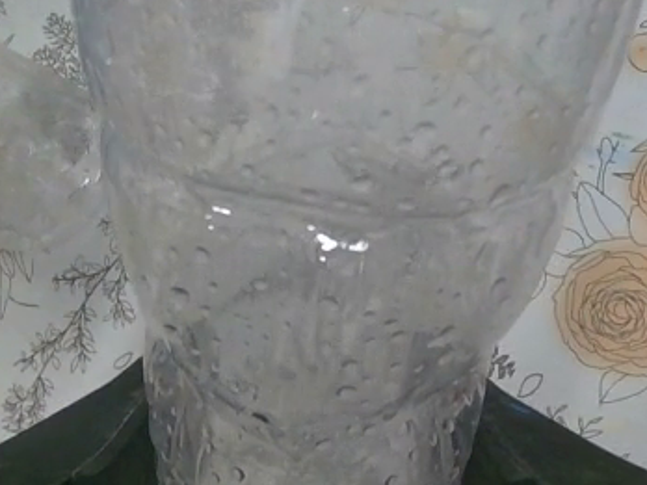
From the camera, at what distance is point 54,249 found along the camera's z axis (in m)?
0.262

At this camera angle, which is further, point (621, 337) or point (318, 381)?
point (621, 337)

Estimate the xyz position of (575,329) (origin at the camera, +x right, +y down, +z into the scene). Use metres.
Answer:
(0.076, 0.026, 0.220)

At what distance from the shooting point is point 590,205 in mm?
224

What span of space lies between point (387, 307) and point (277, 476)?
2.8 cm

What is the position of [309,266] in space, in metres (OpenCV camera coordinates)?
(-0.001, 0.002, 0.073)

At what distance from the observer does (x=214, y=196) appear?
0.071 meters

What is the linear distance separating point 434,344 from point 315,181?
2.4 cm

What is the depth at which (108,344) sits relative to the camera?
9.92 inches

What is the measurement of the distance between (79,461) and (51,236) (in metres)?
0.195

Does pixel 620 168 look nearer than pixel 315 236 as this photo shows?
No

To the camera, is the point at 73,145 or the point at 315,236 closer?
the point at 315,236

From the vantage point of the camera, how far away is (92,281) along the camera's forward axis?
10.10 inches

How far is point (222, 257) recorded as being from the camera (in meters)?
0.074

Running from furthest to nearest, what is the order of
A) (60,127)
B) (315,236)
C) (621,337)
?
(60,127)
(621,337)
(315,236)

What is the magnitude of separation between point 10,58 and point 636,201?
192 millimetres

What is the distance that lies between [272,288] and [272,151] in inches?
0.58

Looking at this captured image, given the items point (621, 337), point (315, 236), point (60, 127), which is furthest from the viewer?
point (60, 127)

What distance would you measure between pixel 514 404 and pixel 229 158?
5.8 cm

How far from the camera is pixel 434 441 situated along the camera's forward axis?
9.0 cm

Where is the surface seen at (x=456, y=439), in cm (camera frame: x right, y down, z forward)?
(1.7, 2.5, 9.3)

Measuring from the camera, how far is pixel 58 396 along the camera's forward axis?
253mm

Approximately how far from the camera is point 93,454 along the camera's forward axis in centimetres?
8.0
